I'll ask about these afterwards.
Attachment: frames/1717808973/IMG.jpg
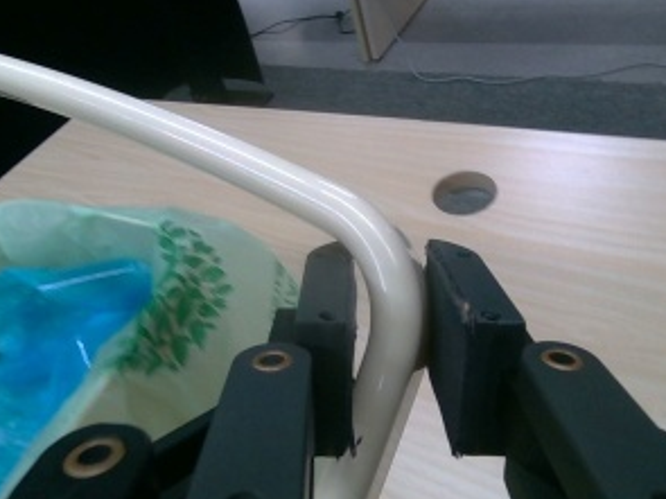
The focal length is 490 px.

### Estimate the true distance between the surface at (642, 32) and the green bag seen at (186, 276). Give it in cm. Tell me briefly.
Close to 185.0 cm.

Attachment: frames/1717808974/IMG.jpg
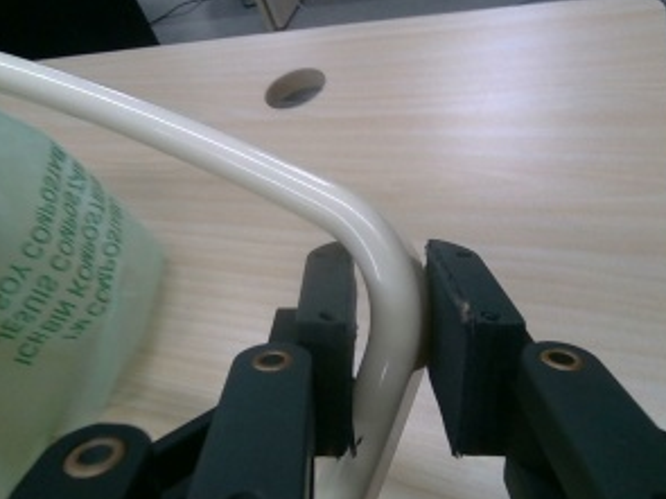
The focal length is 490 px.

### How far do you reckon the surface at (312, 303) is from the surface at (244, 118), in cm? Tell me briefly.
About 32.7 cm, straight-line.

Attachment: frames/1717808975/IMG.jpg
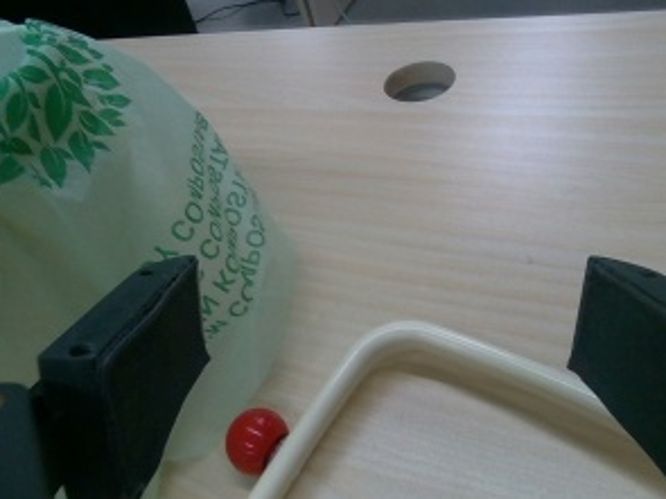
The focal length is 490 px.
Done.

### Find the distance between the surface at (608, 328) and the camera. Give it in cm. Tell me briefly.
Roughly 8.6 cm.

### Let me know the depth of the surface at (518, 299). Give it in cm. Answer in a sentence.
That's 21.9 cm.

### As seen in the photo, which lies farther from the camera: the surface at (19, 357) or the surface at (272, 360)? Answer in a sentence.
That would be the surface at (272, 360).

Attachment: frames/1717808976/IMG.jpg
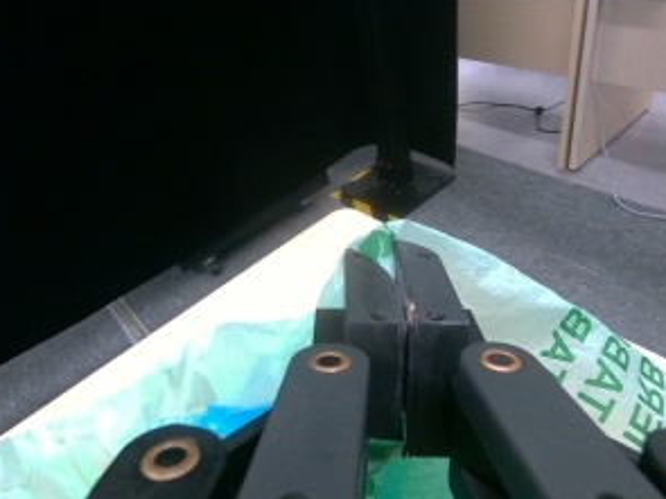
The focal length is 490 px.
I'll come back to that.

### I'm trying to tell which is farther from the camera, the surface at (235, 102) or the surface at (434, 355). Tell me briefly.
the surface at (235, 102)

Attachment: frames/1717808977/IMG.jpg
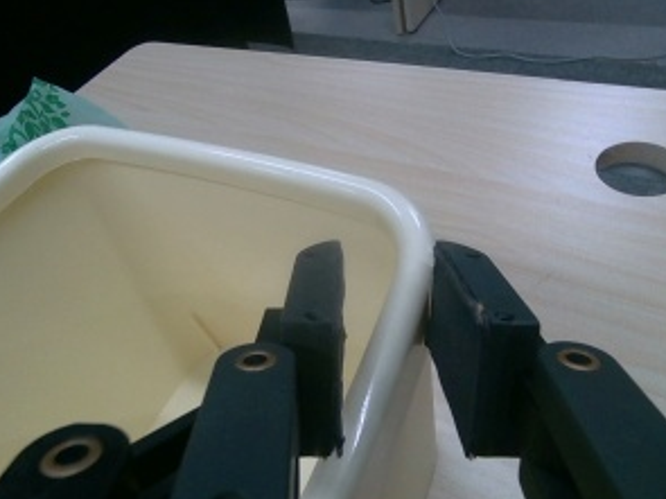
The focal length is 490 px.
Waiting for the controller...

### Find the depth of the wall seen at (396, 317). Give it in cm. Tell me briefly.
Roughly 9.1 cm from the viewpoint.

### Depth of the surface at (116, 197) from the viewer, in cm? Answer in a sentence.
I'd estimate 19.3 cm.

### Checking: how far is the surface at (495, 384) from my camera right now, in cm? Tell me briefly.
About 7.4 cm.

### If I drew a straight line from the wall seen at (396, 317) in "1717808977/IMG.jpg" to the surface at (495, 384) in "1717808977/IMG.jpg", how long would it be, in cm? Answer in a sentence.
They're about 2.3 cm apart.

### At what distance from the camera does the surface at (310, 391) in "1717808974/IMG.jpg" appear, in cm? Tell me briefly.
Maybe 6.3 cm.

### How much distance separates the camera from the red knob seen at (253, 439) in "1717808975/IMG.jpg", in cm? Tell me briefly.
Approximately 18.5 cm.

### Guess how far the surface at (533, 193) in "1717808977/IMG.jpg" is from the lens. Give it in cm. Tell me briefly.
Around 30.8 cm.

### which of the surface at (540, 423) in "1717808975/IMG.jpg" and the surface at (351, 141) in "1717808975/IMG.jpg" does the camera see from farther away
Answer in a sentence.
The surface at (351, 141) in "1717808975/IMG.jpg" is further.

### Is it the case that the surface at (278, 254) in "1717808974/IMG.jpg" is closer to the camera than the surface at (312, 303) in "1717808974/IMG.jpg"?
no

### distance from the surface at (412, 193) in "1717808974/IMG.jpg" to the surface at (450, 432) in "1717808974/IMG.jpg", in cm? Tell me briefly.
~21.8 cm

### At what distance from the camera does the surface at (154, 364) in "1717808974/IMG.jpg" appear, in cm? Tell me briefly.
26.6 cm, roughly.

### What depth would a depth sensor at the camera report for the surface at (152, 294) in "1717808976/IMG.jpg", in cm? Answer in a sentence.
That's 154.1 cm.

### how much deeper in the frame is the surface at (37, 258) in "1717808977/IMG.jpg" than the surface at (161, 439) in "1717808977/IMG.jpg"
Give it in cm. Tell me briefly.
Around 12.1 cm, I think.

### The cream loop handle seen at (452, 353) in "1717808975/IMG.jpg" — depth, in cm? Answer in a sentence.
I'd estimate 20.7 cm.

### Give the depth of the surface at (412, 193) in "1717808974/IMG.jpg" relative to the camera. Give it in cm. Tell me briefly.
Depth: 28.5 cm.

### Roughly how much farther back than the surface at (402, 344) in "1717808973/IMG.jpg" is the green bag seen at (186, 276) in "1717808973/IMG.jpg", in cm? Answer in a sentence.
My estimate is 11.4 cm.

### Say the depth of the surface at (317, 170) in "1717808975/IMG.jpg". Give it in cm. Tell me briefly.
Estimated at 31.0 cm.

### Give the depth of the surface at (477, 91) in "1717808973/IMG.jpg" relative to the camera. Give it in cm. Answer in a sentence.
The camera is 154.7 cm from the surface at (477, 91) in "1717808973/IMG.jpg".

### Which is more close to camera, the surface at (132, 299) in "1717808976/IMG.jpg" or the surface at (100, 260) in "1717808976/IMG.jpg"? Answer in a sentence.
The surface at (100, 260) in "1717808976/IMG.jpg" is closer.

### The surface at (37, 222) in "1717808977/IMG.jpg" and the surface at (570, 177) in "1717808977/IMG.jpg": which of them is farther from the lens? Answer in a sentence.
The surface at (570, 177) in "1717808977/IMG.jpg" lies farther out.

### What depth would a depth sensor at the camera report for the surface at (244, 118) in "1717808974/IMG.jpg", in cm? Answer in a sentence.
It's roughly 38.0 cm from the lens.

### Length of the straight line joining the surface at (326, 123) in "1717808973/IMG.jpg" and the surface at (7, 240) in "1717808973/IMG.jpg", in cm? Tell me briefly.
Around 31.4 cm, point to point.

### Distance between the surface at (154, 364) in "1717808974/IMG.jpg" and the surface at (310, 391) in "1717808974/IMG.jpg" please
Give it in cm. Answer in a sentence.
The distance is about 22.7 cm.

